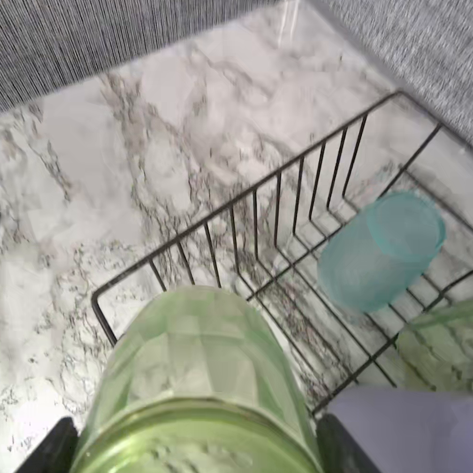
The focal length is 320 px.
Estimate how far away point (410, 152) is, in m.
0.412
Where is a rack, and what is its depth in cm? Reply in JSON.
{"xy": [252, 246], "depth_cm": 37.3}
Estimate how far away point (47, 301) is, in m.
0.359
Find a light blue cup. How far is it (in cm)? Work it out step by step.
Pixel: (386, 246)
Edge pixels: (331, 299), (431, 203)
Apparent size = √((431 − 331)² + (299 − 203)²) = 139 px
Real size ≈ 11.2 cm
Depth = focal length × real size ÷ apparent size = 320 × 11.2 ÷ 139 = 25.8 cm
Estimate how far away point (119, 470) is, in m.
0.066
